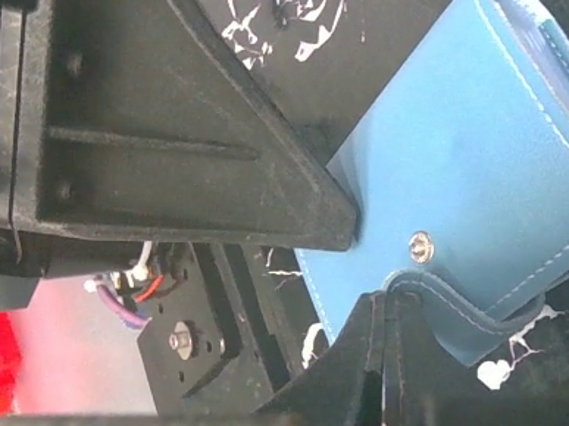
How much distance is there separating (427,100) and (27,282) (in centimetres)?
22.0

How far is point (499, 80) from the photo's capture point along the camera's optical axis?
0.135 m

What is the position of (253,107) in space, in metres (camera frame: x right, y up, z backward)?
(-0.007, 0.026, -0.165)

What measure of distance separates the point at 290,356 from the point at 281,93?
0.115 meters

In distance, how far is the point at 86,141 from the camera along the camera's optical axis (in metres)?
0.160

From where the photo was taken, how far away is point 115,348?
44.8 cm

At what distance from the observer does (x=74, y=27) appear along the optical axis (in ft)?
0.503

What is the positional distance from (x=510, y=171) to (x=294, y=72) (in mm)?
136

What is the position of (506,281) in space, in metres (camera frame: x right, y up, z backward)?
(0.049, -0.015, -0.135)

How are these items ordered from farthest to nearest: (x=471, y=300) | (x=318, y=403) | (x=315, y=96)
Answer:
1. (x=315, y=96)
2. (x=471, y=300)
3. (x=318, y=403)

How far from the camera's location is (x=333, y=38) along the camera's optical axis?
0.758 feet

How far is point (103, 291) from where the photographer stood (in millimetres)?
441

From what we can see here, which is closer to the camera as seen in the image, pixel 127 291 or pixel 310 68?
pixel 310 68

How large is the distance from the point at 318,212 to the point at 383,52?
67mm

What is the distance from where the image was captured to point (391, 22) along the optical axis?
20.5 cm

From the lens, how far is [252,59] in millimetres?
279

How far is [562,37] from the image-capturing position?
13.8 cm

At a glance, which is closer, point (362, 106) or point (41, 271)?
point (362, 106)

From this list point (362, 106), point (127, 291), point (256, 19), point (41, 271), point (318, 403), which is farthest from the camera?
point (127, 291)

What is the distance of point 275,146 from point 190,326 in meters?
0.183

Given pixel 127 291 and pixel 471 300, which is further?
pixel 127 291

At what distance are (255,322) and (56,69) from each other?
0.583ft

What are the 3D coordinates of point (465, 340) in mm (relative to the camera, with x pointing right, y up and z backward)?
(43, -30, -146)
